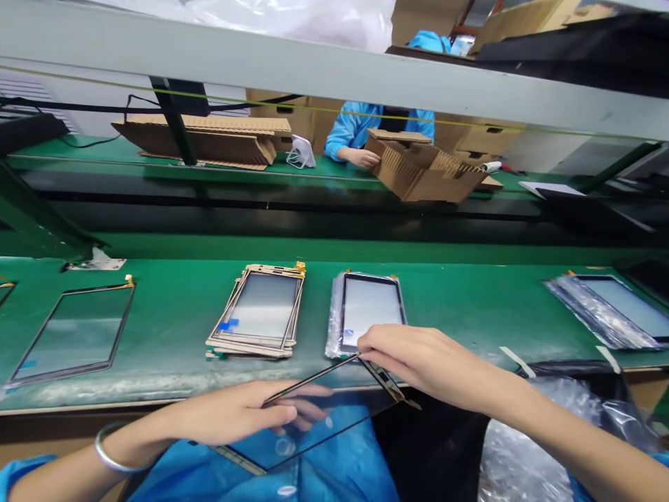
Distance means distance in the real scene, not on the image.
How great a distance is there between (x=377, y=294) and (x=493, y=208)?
1203 millimetres

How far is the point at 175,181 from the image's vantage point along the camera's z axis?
0.981 meters

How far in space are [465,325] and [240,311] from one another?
18.78 inches

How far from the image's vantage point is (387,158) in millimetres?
994

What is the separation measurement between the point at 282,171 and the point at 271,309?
0.874m

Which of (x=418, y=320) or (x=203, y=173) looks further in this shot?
(x=203, y=173)

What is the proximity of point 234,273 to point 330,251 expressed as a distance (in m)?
0.271

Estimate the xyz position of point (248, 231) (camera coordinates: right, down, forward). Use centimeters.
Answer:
(-51.7, -15.0, 128.6)

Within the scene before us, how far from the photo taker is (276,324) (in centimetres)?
37.6

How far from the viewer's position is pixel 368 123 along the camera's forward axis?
1.190 m

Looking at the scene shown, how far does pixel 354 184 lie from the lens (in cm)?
116.4

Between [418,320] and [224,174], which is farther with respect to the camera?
[224,174]

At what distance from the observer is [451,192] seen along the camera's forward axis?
96.2 cm

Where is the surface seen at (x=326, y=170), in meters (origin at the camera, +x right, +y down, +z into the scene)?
(-0.047, -0.529, 1.111)

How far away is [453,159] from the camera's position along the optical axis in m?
1.067

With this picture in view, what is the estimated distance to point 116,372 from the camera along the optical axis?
0.306m

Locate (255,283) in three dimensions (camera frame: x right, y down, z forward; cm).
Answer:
(-16.4, 8.7, 44.1)

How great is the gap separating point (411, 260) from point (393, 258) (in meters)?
0.058

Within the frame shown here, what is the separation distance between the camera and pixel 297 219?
1.264 meters

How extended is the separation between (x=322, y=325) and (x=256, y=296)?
0.151 m
